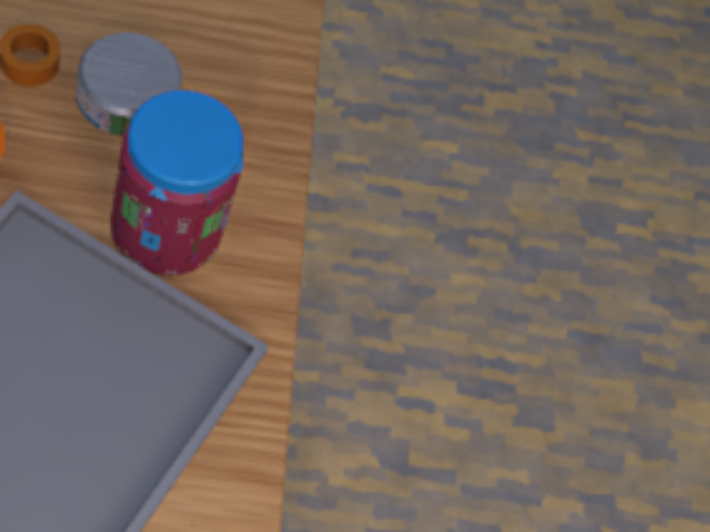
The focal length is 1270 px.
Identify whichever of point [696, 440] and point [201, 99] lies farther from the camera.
I think point [696, 440].
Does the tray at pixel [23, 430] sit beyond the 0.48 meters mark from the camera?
yes
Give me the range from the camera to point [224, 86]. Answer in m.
I'd estimate 1.08 meters.
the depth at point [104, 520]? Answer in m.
Looks like 0.86 meters.
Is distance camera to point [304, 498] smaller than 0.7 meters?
no
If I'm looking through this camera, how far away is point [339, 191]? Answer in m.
About 1.93 meters.
